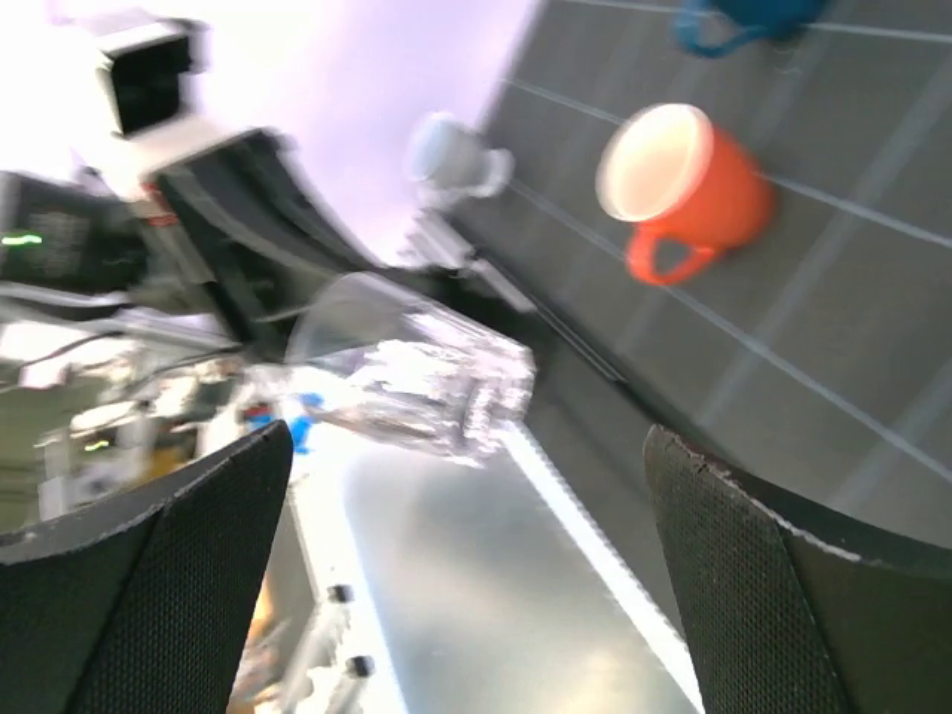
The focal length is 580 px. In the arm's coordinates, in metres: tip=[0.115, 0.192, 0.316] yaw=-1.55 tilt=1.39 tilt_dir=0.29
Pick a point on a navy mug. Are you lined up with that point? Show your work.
Navy mug: at (759, 21)
Spot straight below the gripper: (932, 511)
Gap right in the image ≈ -0.008 m
Gap up in the image ≈ 0.342 m
Image right, in the arm's axes = (cos(yaw), sin(yaw)) = (cos(-1.55), sin(-1.55)) = (0.021, -1.000)
Image up, in the arm's axes = (-sin(yaw), cos(yaw)) = (1.000, 0.021)
Move = gap right × image right + gap up × image up = -0.008 × (0.021, -1.000) + 0.342 × (1.000, 0.021) = (0.342, 0.015) m
Goal = tip + move = (0.115, 0.192) + (0.342, 0.015) = (0.457, 0.207) m
Distance to move = √(0.342² + 0.015²) = 0.342 m
Lined up (within 0.02 m)? 0.342 ≥ 0.02, so no
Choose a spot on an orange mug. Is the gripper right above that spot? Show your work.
Orange mug: at (679, 197)
Spot straight below the gripper: (932, 511)
Gap right in the image ≈ -0.057 m
Gap up in the image ≈ 0.192 m
Image right, in the arm's axes = (cos(yaw), sin(yaw)) = (cos(-1.55), sin(-1.55)) = (0.021, -1.000)
Image up, in the arm's axes = (-sin(yaw), cos(yaw)) = (1.000, 0.021)
Move = gap right × image right + gap up × image up = -0.057 × (0.021, -1.000) + 0.192 × (1.000, 0.021) = (0.191, 0.061) m
Goal = tip + move = (0.115, 0.192) + (0.191, 0.061) = (0.306, 0.253) m
Distance to move = √(0.191² + 0.061²) = 0.201 m
Lined up (within 0.02 m)? 0.201 ≥ 0.02, so no
